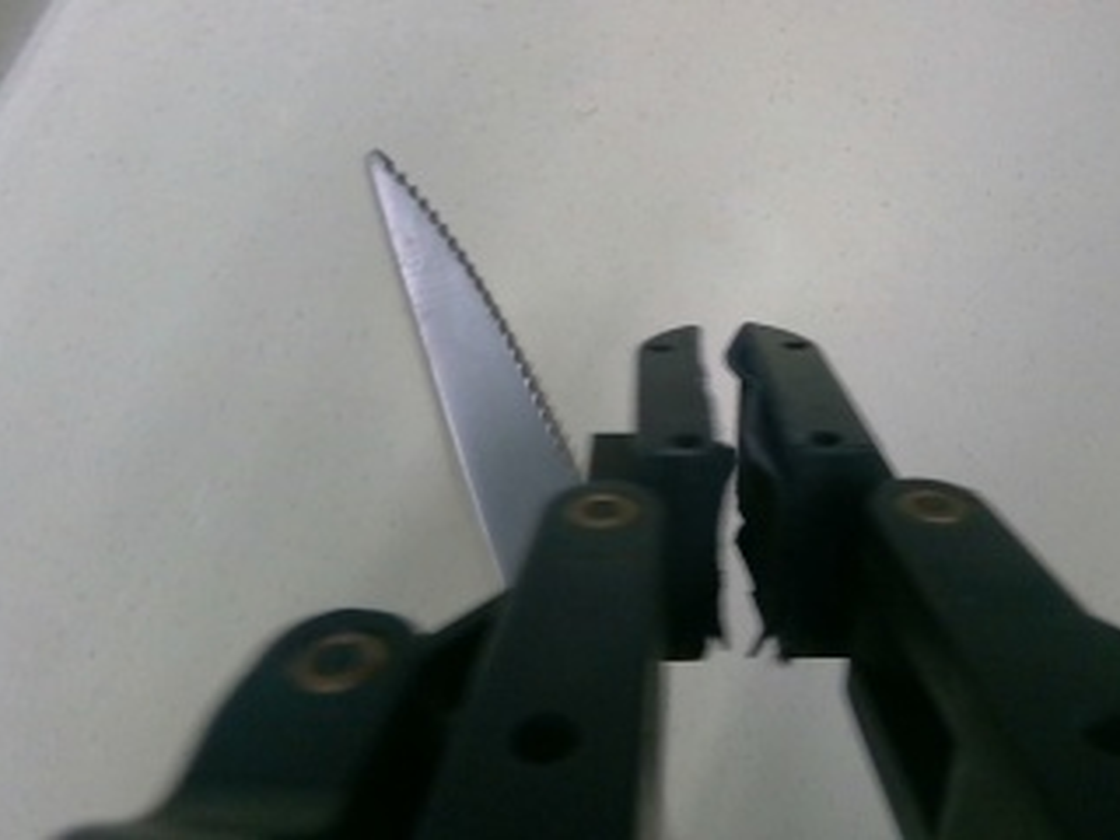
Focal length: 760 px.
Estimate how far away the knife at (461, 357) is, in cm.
13.4
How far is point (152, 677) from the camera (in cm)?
12.7
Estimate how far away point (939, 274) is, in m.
0.156
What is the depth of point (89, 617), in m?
0.126
